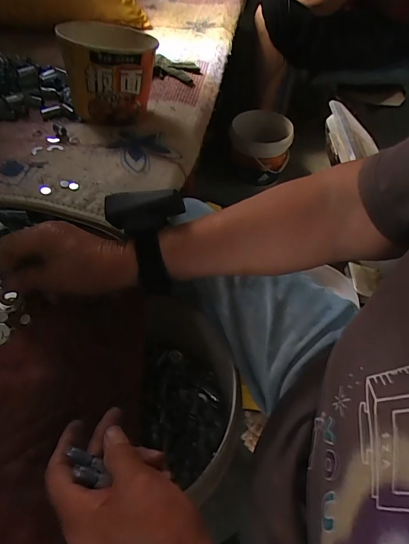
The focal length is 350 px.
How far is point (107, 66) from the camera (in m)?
0.502
